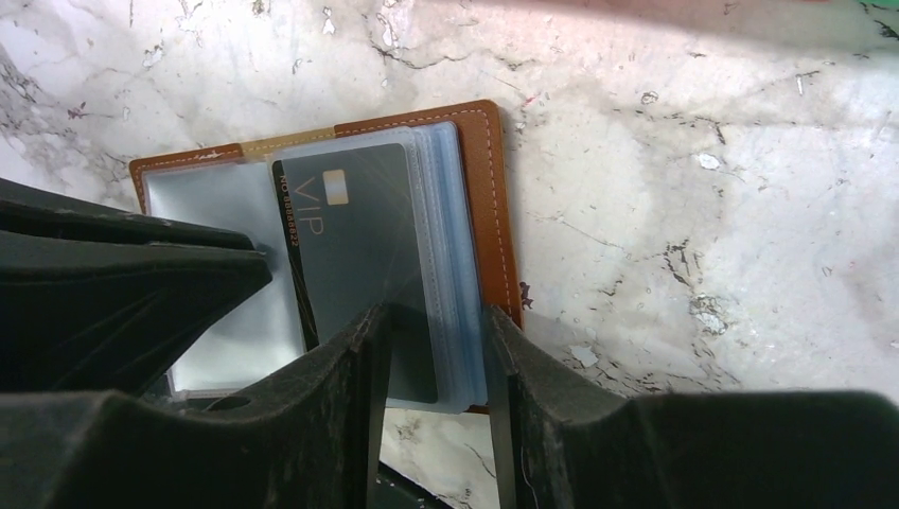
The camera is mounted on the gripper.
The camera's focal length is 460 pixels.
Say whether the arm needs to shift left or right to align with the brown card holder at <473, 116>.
right
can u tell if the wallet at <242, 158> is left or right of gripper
left
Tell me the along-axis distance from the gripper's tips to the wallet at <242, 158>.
5.7 centimetres
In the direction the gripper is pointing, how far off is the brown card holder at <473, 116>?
4.1 centimetres
